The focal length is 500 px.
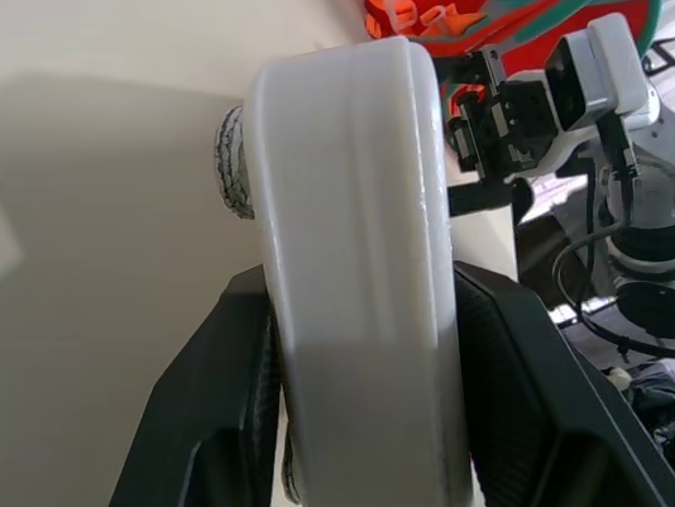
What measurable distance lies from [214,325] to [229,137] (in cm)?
3.4

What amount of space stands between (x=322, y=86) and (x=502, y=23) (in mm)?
443

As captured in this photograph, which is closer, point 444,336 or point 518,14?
point 444,336

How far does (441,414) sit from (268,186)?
4.0 cm

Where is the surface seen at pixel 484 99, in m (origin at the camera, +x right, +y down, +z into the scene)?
(0.081, -0.086, 0.275)

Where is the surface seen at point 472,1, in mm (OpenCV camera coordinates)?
(131, -246, 480)

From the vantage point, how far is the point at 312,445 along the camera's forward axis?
75mm

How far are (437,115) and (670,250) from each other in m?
0.366

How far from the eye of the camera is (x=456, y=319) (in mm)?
72

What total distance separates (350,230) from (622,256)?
0.384 m

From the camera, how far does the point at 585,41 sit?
0.224 meters

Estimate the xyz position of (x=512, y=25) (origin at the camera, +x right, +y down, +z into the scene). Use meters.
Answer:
(0.155, -0.203, 0.439)

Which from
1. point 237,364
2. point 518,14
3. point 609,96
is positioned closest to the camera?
point 237,364

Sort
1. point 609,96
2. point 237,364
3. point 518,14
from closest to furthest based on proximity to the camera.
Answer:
1. point 237,364
2. point 609,96
3. point 518,14

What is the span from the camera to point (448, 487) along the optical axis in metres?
0.074

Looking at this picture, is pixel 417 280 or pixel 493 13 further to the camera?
pixel 493 13

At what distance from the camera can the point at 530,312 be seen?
6.9cm

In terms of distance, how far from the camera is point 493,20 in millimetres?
450

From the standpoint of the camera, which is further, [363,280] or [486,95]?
[486,95]

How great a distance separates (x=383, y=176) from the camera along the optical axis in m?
0.067

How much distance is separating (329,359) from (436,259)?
0.021 metres

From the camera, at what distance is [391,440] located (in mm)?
72

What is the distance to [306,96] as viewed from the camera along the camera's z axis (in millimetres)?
69
